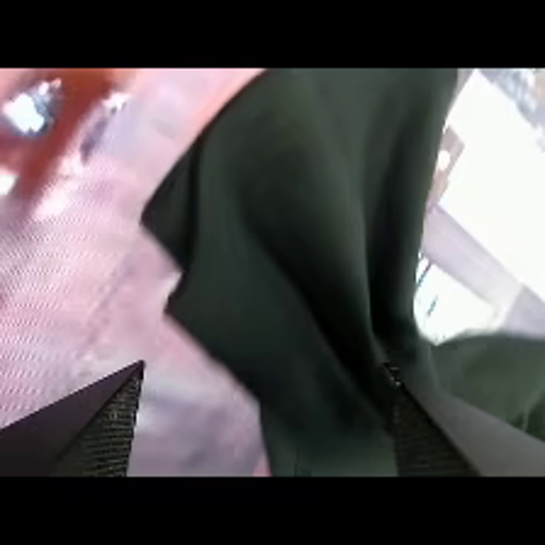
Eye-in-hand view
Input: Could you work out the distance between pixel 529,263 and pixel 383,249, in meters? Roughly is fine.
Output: 0.14
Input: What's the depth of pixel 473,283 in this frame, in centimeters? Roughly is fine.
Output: 32
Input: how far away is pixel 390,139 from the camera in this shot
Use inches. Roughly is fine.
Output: 10
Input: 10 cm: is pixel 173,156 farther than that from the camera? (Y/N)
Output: Y
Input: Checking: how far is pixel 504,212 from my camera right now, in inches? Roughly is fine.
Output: 12
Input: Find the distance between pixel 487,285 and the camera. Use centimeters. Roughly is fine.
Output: 33
